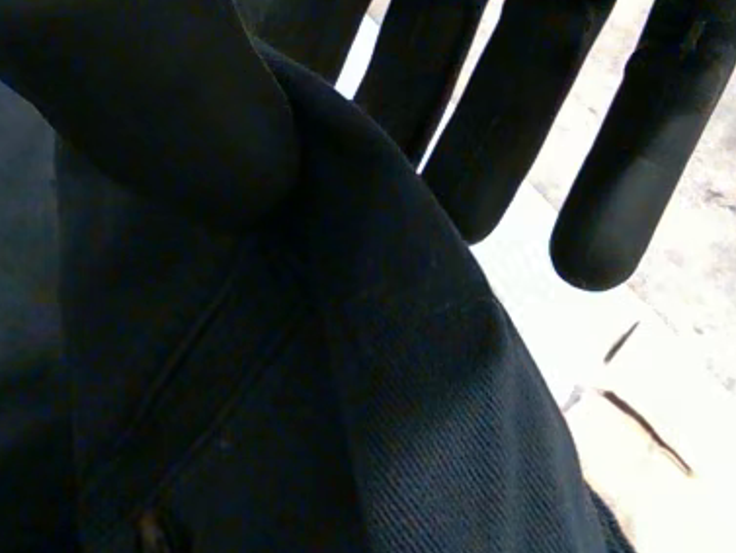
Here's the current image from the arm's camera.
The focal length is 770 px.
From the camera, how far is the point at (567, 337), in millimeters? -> 528 mm
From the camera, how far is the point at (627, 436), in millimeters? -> 319 mm
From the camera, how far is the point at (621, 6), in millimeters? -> 629 mm
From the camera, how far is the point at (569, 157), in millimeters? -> 684 mm
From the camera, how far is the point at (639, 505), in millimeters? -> 292 mm
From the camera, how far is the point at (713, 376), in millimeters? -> 679 mm
